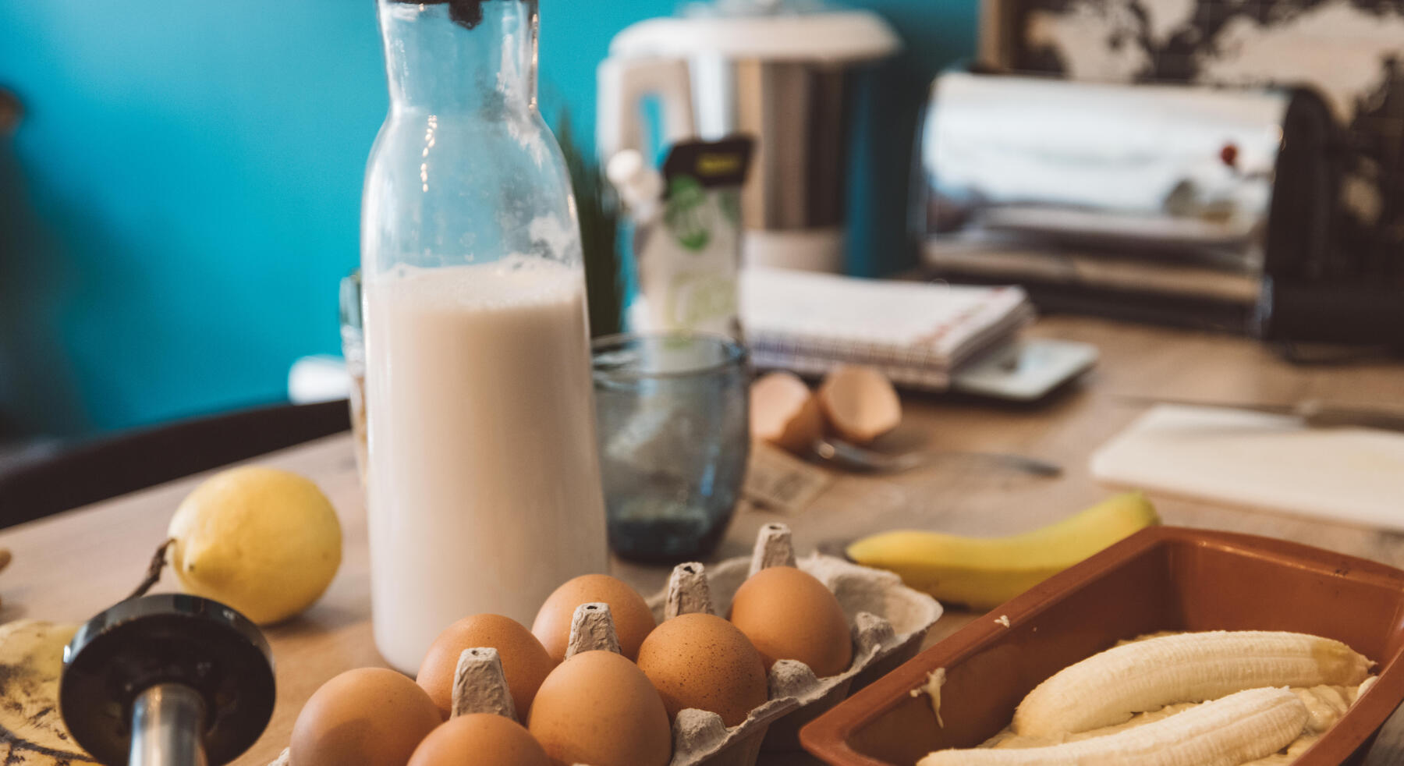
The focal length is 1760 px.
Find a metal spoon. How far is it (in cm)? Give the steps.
Position in the image: (917, 458)
Opposite edges: (810, 452), (1060, 469)
Apparent size = sqrt((1060 - 810)^2 + (469 - 452)^2) = 251 px
True size: about 15.2 cm
Distance = focal length * true size / apparent size = 1760 * 15.2 / 251 = 106.6 cm
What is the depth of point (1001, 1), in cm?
164.5
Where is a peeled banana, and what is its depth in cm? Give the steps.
Position in the image: (1167, 738)
Opposite edges: (917, 764), (1305, 718)
Apparent size = sqrt((1305 - 917)^2 + (764 - 718)^2) = 391 px
True size: about 14.2 cm
Distance = focal length * true size / apparent size = 1760 * 14.2 / 391 = 63.9 cm
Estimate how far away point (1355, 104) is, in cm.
149.0
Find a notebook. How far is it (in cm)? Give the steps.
Position in the image: (875, 323)
Opposite edges: (743, 317), (1029, 320)
Apparent size = sqrt((1029 - 743)^2 + (320 - 317)^2) = 286 px
True size: about 20.6 cm
Distance = focal length * true size / apparent size = 1760 * 20.6 / 286 = 126.8 cm
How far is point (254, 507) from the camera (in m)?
0.828
